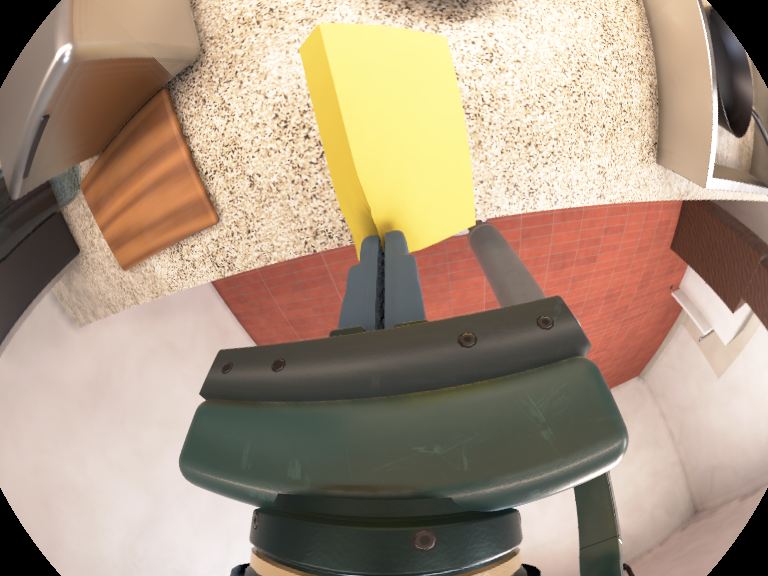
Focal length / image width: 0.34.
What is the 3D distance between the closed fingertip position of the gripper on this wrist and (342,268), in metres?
1.319

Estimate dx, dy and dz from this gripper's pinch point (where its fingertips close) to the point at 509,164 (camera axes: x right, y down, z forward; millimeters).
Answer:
(151, -127, 117)

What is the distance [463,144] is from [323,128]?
9.1 centimetres

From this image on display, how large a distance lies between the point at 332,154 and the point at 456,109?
87 millimetres

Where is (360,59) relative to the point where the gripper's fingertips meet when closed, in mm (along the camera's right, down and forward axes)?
(-13, -89, -57)

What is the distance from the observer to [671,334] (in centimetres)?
191.6

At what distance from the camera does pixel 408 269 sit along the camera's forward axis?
109 mm

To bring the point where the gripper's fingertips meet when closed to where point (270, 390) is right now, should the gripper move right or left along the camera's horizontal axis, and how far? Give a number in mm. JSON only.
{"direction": "left", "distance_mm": 31}

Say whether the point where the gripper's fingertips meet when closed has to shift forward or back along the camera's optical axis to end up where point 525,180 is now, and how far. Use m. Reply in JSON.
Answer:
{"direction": "forward", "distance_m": 0.127}

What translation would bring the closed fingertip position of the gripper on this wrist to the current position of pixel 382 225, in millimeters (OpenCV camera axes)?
(-2, -11, -11)

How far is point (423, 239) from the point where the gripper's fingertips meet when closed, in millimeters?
27

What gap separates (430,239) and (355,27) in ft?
0.445

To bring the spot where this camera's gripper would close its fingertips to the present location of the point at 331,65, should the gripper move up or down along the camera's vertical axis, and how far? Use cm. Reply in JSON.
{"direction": "up", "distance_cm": 7.9}

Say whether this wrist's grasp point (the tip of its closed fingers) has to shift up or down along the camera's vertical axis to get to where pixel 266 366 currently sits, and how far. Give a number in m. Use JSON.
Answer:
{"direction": "down", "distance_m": 0.046}

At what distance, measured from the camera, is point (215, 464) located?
4.3 centimetres

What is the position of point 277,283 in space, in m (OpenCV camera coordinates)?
(-0.655, -0.028, 1.513)

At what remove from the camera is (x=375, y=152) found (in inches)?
4.67

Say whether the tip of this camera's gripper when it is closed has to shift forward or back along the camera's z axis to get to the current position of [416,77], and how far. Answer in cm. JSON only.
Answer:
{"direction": "back", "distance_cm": 3.7}

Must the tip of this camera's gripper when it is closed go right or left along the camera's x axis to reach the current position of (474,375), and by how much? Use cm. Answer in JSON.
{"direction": "right", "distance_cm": 1.8}

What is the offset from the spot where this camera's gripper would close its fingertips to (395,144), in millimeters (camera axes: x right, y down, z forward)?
(5, -52, -27)
